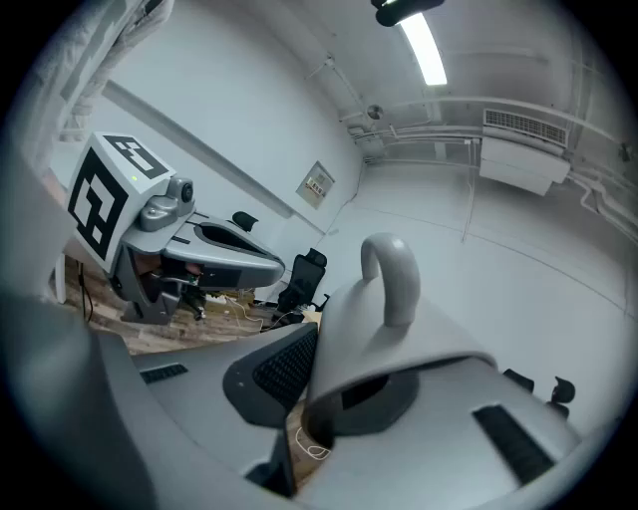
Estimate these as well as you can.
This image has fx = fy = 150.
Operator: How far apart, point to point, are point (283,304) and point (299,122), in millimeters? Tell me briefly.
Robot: From point (283,304) to point (299,122) it is 2068 millimeters.
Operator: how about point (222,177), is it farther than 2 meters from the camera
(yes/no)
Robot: No
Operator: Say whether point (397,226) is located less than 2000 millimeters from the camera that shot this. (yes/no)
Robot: Yes
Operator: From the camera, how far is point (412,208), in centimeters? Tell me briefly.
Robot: Point (412,208) appears at a camera distance of 166.0 centimeters.
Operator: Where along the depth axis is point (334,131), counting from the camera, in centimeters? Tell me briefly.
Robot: The range from the camera to point (334,131) is 172.2 centimeters.
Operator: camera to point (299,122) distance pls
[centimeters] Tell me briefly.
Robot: Measured from the camera, point (299,122) is 142.1 centimeters away.
